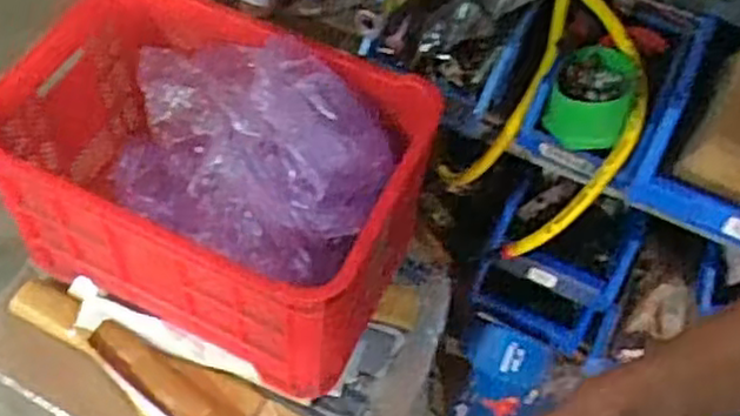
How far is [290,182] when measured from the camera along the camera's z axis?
3.420ft

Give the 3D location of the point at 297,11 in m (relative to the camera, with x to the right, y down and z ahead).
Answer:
(-0.115, -0.309, 1.260)

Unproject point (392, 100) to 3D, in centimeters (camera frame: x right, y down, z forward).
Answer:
(3.0, -14.7, 110.4)

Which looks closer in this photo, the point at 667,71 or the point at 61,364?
the point at 667,71

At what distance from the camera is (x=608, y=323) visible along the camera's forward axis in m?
1.393

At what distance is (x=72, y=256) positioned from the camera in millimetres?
1113

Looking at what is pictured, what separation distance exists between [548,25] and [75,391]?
836 millimetres

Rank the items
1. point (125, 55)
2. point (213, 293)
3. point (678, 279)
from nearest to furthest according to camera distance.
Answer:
point (213, 293) < point (125, 55) < point (678, 279)

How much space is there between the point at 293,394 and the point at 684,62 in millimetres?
684

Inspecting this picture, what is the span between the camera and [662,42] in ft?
3.488

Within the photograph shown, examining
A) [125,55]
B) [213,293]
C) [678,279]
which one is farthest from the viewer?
[678,279]

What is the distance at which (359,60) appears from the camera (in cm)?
110.5

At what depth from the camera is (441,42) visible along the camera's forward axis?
3.628ft

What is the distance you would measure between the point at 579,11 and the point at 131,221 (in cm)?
64.0

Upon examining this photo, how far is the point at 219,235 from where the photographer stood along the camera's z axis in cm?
104.4

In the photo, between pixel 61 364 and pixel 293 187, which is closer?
pixel 293 187

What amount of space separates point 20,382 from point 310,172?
52.8 centimetres

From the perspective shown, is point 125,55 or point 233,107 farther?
point 125,55

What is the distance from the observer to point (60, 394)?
3.814ft

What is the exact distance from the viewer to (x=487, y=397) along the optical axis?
1416 mm

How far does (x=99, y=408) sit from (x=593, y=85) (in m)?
0.802

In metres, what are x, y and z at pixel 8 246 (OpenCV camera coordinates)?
(-0.707, 0.074, 1.587)

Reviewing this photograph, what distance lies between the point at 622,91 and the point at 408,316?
463mm
